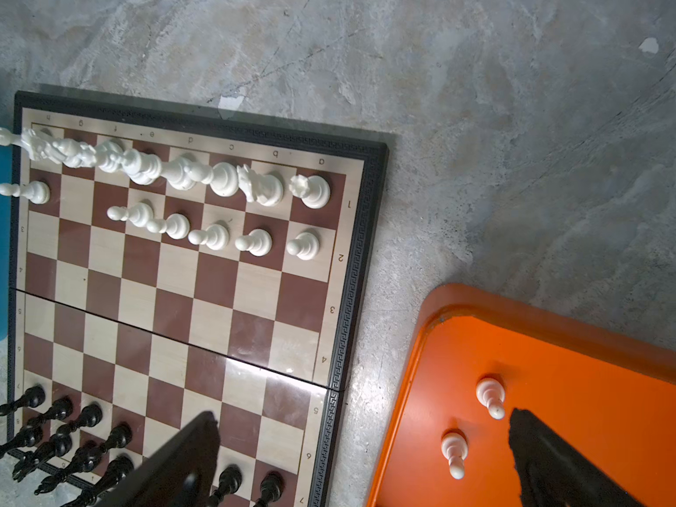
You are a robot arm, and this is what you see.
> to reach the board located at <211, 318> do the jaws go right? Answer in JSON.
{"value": false}
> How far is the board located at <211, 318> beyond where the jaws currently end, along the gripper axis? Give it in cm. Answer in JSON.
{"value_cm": 10.3}
